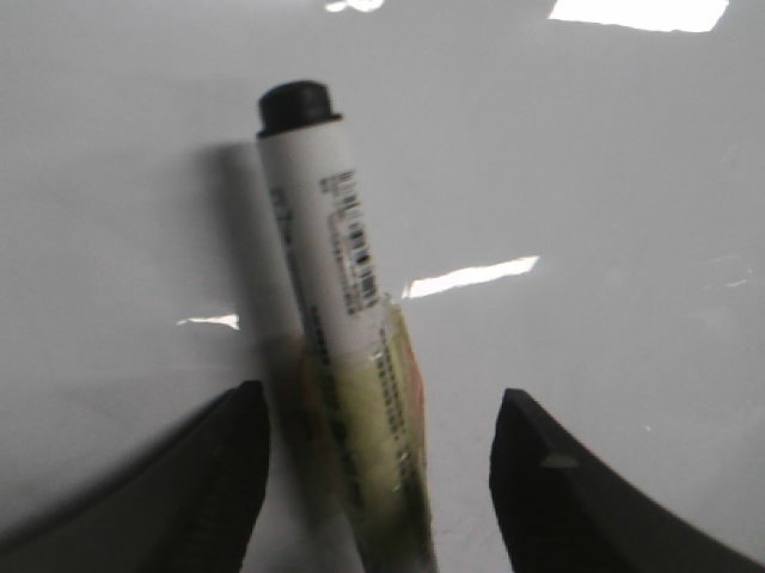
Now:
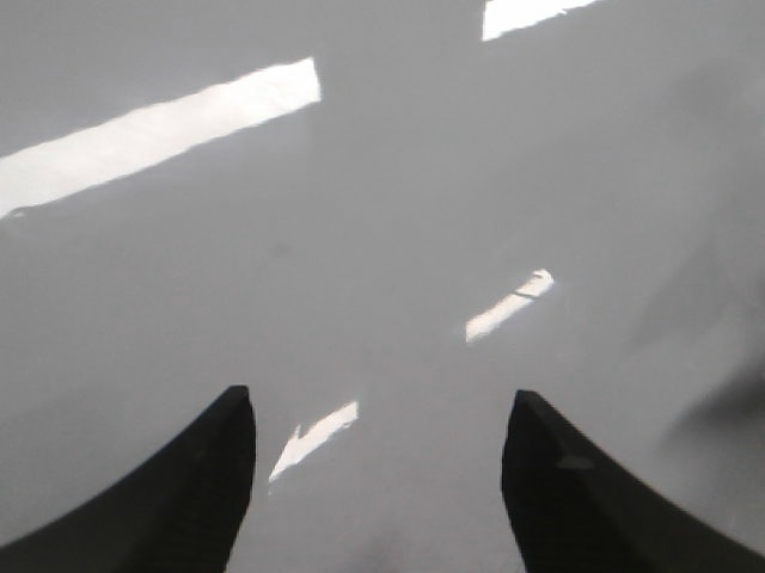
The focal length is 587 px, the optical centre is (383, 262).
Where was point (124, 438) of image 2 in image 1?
[18, 120]
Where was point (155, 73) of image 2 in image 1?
out of view
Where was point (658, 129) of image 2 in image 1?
out of view
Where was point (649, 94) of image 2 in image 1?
out of view
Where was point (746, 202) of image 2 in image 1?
out of view
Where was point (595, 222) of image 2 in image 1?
[719, 167]
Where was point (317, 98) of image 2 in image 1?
out of view
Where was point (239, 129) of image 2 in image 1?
out of view
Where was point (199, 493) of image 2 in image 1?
on the gripper
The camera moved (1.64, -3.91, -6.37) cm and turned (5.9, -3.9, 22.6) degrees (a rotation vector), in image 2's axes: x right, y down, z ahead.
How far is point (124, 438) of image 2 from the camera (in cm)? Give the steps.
Same point in image 1: (18, 120)
Lens distortion: small
Corrected for the turn = (18, 120) rotated by (-5.9, 3.9, -22.6) degrees = (59, 321)
Parallax in y = 321 - 438 = -117 px
Pixels from centre = 321 - 262 = 59 px
Depth = (focal length · move down - pixels from centre · move ahead) / parallax = (587 · (-3.91) - 59 · (-6.37)) / (-117) = (-2295.17 - (-375.83)) / (-117) = -1919.34 / (-117) = 16.4 cm
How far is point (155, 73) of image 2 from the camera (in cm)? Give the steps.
Same point in image 1: out of view, so can't triangulate
Estimated depth ≈ 19.4 cm
